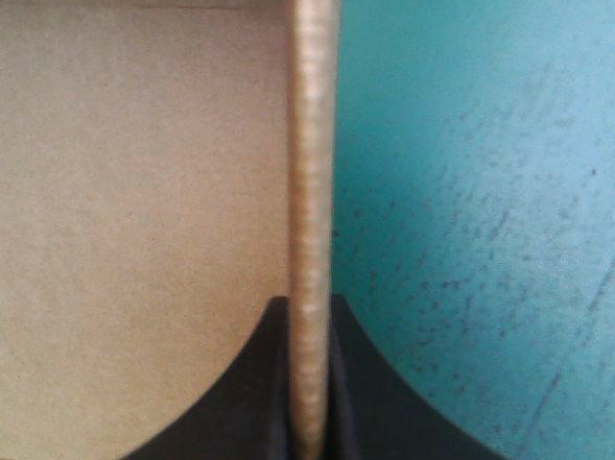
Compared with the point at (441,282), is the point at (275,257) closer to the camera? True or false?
true
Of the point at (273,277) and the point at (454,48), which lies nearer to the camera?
Looks like the point at (273,277).
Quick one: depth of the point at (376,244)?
About 0.267 metres from the camera.
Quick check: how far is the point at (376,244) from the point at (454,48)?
Roughly 0.111 metres.
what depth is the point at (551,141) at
The camera is 0.244 metres from the point at (551,141).
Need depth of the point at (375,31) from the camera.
The point at (375,31) sits about 0.285 metres away.
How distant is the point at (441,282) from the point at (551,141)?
0.084 metres or so.
